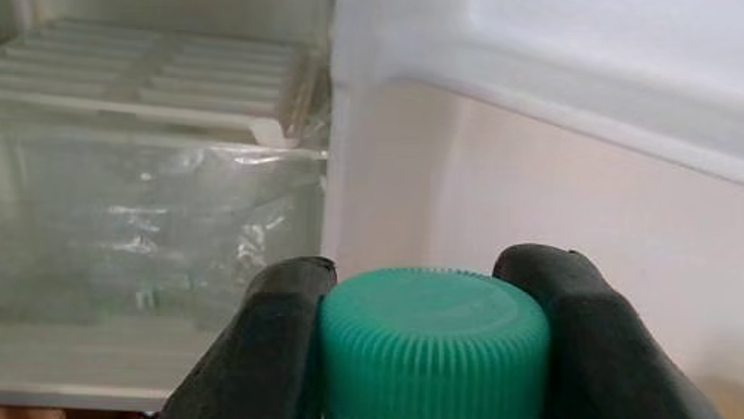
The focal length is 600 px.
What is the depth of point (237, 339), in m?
0.070
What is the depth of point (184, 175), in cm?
56.3
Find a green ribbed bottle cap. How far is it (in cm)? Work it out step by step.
Location: (436, 352)
Edges: (325, 374), (546, 374)
Apparent size = 546 - 325 = 221 px
Physical size ≈ 2.7 cm
Distance = focal length · physical size / apparent size = 600 · 2.7 / 221 = 7.3 cm
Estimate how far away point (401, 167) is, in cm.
31.2
